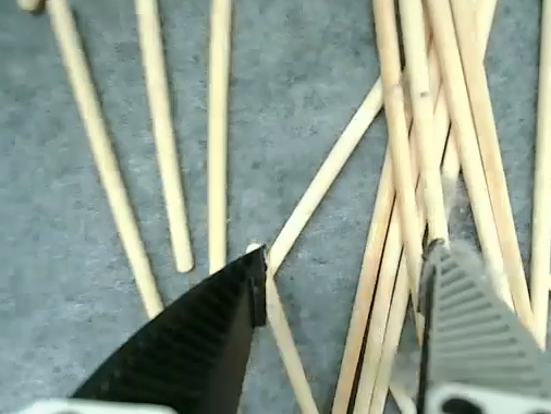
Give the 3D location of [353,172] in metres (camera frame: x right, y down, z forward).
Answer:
(0.025, -0.011, 0.156)

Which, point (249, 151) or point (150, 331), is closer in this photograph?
point (150, 331)

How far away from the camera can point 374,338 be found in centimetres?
17.5

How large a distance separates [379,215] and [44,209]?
111 mm

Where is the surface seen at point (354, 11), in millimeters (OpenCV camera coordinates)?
(23, -56, 138)

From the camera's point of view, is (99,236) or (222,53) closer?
(222,53)

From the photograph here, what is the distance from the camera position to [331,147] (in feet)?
0.50

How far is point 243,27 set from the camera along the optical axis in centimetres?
14.2

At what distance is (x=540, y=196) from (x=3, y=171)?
172 mm

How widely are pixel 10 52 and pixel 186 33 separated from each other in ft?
0.18

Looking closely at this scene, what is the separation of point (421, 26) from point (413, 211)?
0.06 m

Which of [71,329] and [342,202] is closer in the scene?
[342,202]

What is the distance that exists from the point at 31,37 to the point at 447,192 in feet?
0.44

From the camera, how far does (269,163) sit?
15.7 centimetres

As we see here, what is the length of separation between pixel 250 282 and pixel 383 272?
5.8 cm

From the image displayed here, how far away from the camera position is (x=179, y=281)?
0.18 meters

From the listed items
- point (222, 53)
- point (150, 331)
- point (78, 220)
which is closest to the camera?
point (150, 331)

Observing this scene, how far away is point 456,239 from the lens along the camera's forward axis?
0.16m

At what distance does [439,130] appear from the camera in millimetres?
144

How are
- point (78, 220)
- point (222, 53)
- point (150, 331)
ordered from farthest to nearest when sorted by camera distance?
point (78, 220), point (222, 53), point (150, 331)

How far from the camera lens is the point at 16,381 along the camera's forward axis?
19.9 centimetres

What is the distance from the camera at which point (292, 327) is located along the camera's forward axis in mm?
181

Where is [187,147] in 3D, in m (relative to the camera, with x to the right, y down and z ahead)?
(-0.028, -0.019, 0.157)
